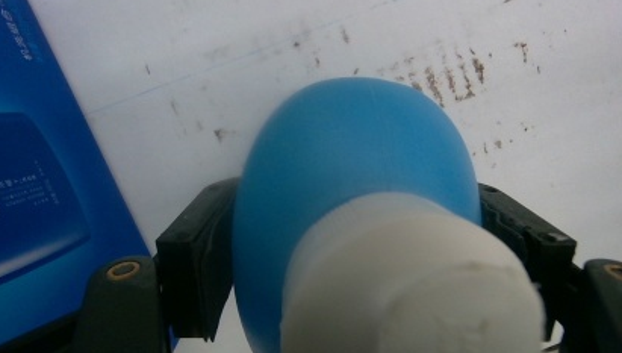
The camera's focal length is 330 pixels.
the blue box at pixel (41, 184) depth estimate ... 6 inches
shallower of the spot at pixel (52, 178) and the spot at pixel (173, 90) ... the spot at pixel (52, 178)
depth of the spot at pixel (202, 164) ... 9 inches
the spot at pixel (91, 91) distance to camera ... 8 inches
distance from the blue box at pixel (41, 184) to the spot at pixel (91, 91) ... 3 inches
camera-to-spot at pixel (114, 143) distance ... 8 inches
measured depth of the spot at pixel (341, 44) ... 8 inches
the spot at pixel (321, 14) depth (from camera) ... 8 inches
